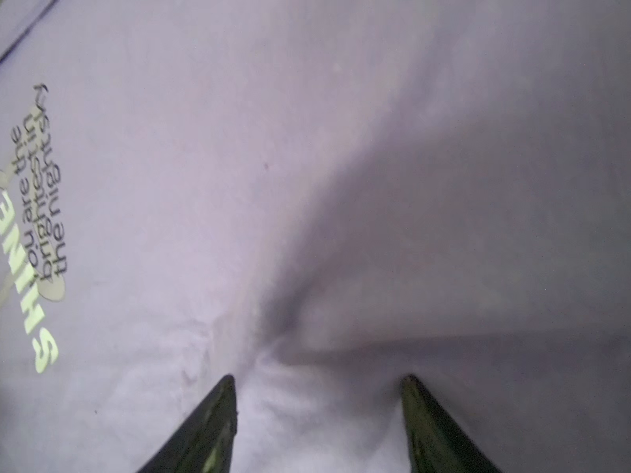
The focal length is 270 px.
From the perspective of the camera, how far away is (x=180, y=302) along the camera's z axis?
140 mm

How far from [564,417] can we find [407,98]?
0.345ft

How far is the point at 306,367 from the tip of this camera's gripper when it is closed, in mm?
19

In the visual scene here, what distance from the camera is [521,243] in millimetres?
80

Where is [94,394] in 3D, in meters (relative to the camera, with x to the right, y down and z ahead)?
(-0.145, 0.097, 0.177)

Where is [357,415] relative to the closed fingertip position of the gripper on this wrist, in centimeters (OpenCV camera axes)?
(1.5, 1.5, 0.9)

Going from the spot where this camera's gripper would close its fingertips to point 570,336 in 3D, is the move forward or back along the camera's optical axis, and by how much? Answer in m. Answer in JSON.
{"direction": "back", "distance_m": 0.019}

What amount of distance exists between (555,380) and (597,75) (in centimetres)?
8.2

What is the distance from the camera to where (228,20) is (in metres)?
0.124

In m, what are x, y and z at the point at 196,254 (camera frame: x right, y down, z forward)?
(-0.060, 0.008, 0.134)

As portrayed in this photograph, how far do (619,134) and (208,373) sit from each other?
0.578ft

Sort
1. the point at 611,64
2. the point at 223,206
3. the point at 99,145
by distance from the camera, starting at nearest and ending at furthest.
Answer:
1. the point at 611,64
2. the point at 223,206
3. the point at 99,145

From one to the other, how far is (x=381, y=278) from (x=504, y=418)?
5.5 cm

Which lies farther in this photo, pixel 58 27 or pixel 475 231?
pixel 58 27

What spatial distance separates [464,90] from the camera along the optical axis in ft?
0.279

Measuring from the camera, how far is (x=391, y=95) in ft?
0.310

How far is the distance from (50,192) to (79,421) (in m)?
0.153

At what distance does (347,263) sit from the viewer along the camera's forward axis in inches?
4.08

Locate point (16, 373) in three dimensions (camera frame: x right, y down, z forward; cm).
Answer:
(-25.3, 10.8, 23.0)

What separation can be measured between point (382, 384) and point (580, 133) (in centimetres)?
9.8

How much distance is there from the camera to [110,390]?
169 mm

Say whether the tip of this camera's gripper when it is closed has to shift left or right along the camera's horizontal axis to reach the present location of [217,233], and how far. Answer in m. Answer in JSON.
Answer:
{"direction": "left", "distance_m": 0.048}

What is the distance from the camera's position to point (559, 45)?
0.075 m

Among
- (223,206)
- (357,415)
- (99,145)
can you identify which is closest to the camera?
(357,415)

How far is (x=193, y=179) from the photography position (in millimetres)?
134

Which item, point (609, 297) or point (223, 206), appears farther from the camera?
point (223, 206)

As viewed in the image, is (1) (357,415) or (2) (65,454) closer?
(1) (357,415)
